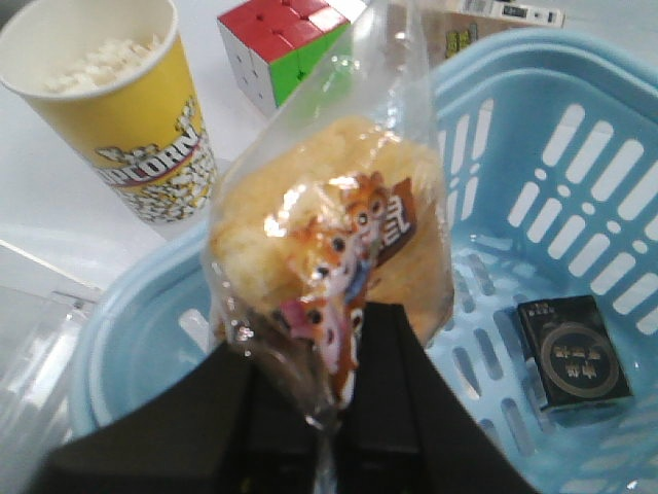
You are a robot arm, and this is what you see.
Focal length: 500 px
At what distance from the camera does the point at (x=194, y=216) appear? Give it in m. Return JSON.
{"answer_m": 0.460}
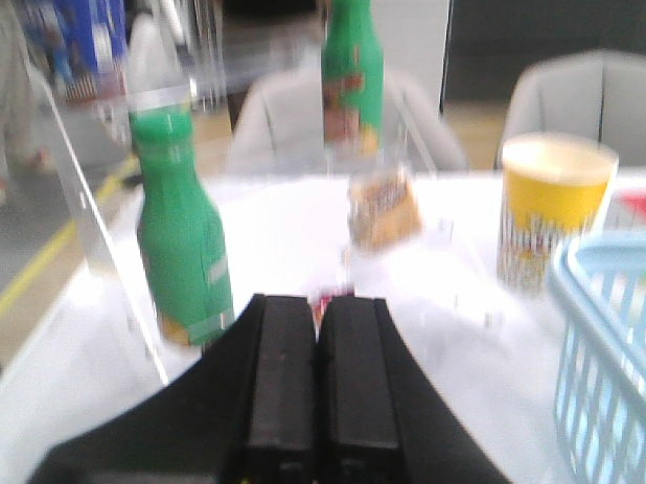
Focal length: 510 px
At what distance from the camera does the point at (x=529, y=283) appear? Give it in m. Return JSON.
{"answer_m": 0.639}
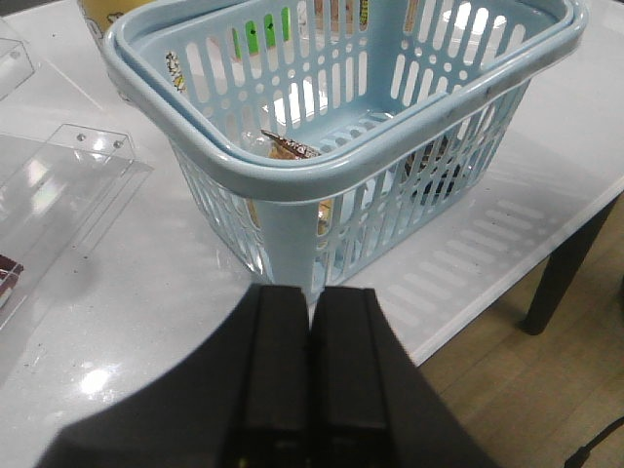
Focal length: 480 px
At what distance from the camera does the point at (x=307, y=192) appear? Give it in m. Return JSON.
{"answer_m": 0.247}
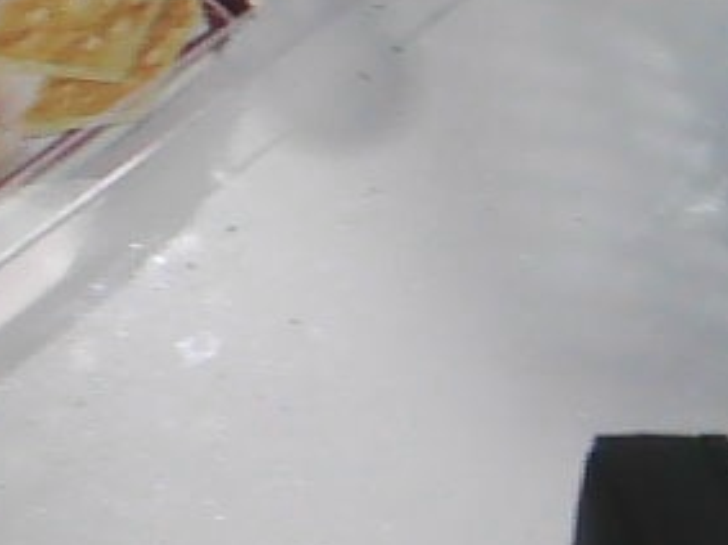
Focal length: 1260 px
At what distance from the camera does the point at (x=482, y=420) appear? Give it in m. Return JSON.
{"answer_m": 0.353}
